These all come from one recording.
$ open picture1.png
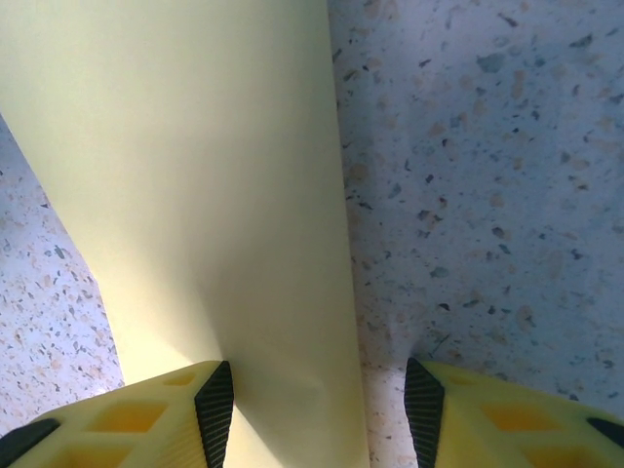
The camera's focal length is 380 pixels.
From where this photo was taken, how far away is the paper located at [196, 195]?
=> About 3.9 in
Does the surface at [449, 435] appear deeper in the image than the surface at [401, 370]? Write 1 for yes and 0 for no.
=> 0
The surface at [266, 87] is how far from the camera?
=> About 3.3 in
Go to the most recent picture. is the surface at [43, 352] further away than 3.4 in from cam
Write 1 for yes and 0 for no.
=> 1
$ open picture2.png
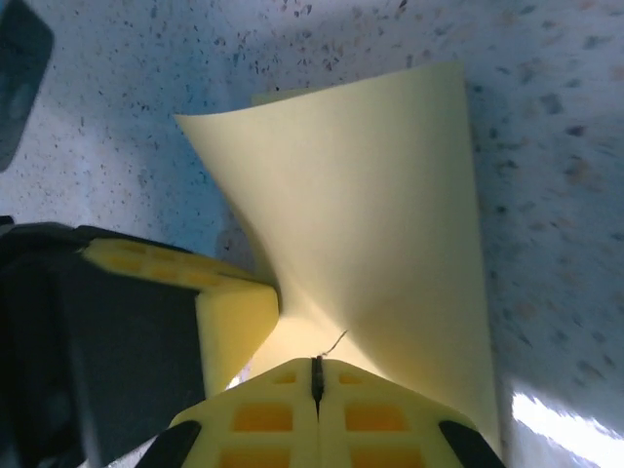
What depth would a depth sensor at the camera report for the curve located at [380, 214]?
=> About 4.1 in
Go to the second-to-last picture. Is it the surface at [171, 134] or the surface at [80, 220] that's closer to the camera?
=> The surface at [171, 134]
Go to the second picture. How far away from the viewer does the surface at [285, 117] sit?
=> About 4.7 in
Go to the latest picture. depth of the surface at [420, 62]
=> About 3.8 in
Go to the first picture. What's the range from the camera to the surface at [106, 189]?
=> About 4.4 in
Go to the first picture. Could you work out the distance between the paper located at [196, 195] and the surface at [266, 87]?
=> About 1.3 in
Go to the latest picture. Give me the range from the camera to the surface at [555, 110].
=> About 3.2 in
